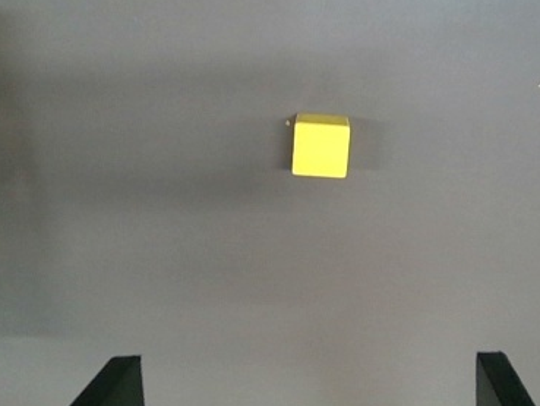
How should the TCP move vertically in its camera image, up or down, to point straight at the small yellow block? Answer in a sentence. Going by the hand-eye camera, the hand must shift toward the small yellow block up.
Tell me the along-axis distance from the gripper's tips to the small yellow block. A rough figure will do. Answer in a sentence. To be level with the small yellow block, the gripper must still advance 14 in.
